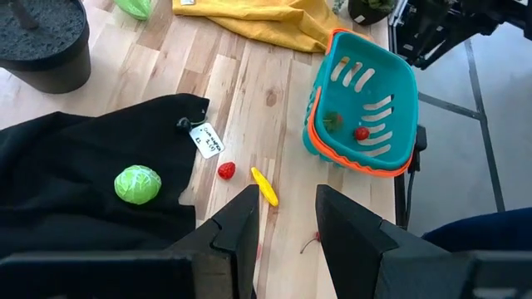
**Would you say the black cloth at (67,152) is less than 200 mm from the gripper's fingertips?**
no

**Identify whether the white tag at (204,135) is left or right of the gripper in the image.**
left

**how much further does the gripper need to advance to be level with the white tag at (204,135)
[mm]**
296

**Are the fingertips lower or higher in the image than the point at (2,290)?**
higher

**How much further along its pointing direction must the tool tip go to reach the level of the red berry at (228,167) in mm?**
261

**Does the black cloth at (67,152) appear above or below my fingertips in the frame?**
above

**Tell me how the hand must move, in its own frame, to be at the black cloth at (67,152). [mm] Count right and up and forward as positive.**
(-262, -60, 217)

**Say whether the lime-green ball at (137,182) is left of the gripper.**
yes

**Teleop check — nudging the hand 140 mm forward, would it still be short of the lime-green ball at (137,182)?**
yes

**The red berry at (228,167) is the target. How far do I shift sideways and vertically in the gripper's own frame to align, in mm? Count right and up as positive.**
(-68, -98)

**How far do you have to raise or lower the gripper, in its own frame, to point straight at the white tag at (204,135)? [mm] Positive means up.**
-61

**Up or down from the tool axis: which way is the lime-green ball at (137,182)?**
down

